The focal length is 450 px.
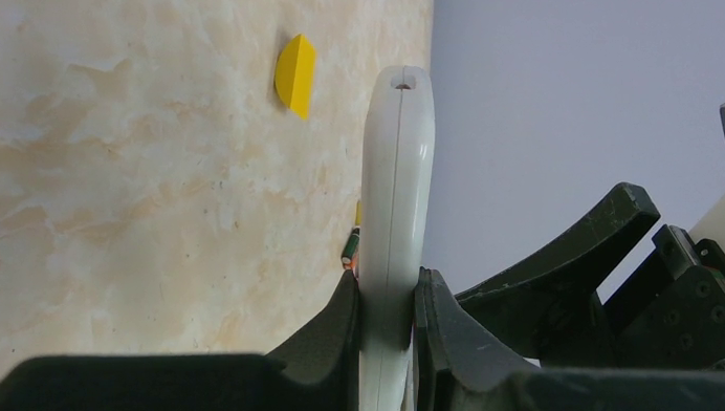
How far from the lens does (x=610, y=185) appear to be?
2.453 ft

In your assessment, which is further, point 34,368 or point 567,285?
point 567,285

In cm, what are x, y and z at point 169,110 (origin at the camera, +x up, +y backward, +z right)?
(4.5, -22.2, -9.1)

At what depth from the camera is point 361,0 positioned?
453 millimetres

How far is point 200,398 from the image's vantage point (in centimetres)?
3.2

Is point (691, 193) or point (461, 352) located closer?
point (461, 352)

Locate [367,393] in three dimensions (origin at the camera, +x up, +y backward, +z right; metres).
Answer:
(-0.059, -0.140, 0.002)

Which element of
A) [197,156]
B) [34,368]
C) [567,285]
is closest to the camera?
[34,368]

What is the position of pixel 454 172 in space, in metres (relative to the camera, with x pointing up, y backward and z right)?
(0.061, -0.833, 0.171)

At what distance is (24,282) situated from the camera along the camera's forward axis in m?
0.163

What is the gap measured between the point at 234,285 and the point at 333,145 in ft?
0.570

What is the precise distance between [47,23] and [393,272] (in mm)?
151

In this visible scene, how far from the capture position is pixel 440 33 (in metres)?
0.841

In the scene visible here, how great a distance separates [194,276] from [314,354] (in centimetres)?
18.1

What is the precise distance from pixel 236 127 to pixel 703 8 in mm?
813

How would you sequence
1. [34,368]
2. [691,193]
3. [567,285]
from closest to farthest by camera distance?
[34,368], [567,285], [691,193]

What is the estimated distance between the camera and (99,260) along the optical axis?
0.190 metres

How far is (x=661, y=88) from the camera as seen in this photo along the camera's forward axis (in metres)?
0.722

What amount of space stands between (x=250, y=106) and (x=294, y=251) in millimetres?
117

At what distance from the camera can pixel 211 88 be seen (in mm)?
249

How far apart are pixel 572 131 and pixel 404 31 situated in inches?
14.12

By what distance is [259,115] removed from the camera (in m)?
0.294

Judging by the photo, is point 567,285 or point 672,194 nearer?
point 567,285
